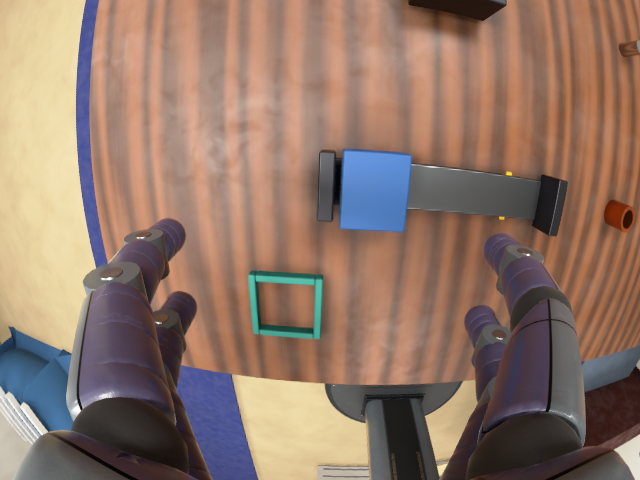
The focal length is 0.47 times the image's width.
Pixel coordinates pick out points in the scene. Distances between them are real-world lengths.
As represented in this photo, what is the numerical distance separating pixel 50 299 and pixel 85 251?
0.67 meters

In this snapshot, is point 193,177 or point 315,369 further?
point 315,369

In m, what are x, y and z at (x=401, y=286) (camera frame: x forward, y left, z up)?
(0.318, -0.090, -0.051)

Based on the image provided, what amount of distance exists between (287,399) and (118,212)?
150.0 cm

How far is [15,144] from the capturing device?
1047mm

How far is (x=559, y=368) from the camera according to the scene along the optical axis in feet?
0.14

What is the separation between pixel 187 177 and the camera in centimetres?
28.8

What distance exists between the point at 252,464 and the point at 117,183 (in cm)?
234.1

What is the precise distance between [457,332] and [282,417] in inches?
62.56

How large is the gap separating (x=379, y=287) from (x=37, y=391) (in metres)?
2.42

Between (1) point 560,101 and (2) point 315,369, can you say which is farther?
(2) point 315,369

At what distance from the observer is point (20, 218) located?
121.0cm

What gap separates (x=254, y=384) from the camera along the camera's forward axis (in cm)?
146.3

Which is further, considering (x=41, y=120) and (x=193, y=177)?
(x=41, y=120)

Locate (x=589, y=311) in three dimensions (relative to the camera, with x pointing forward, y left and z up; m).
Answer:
(0.322, -0.419, -0.111)

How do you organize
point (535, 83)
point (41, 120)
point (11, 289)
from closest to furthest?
point (535, 83) < point (41, 120) < point (11, 289)

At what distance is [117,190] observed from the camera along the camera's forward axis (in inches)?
11.64

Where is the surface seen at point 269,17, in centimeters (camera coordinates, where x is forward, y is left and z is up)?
(22.9, 4.8, 21.3)

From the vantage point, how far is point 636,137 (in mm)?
228

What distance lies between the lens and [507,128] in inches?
9.90

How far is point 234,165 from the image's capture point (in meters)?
0.28

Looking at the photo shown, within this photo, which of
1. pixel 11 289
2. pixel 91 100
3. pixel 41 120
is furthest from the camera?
pixel 11 289

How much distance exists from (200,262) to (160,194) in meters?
0.09
